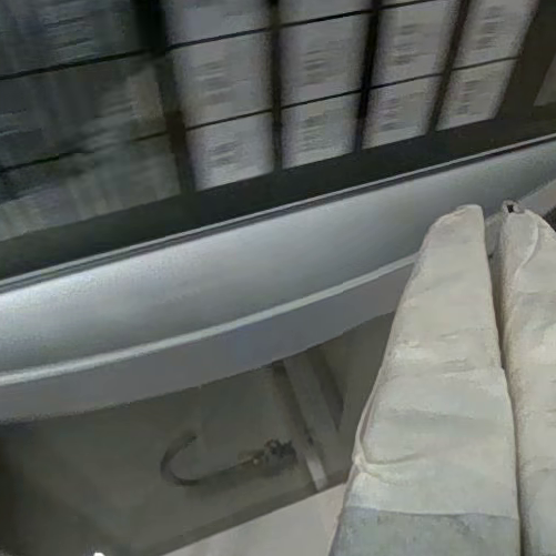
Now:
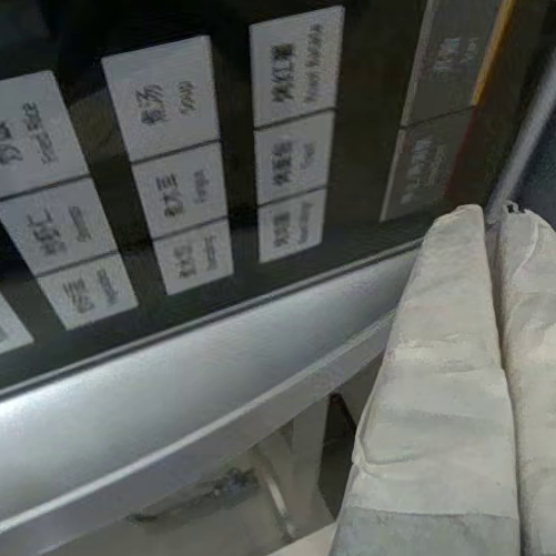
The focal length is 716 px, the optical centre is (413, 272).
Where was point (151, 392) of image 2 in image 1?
[331, 242]
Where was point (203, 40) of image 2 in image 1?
out of view
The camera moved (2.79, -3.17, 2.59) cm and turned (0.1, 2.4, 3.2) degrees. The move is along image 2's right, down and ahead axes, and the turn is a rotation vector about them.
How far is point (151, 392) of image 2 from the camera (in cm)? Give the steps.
Same point in image 1: (331, 242)
Lens distortion: small
Corrected for the turn = (331, 242) rotated by (-0.1, -2.4, -3.2) degrees = (299, 249)
Shift in x = 299 - 151 = 148 px
Pixels from centre = 299 - 413 = -114 px
Depth = (focal length * move right - pixels from centre * move ahead) / shift = (716 * 2.79 - (-114) * 2.59) / 148 = (1997.64 - (-295.26)) / 148 = 2292.9 / 148 = 15.5 cm
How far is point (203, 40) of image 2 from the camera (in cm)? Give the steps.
Same point in image 1: out of view, so can't triangulate
Depth: about 9.8 cm
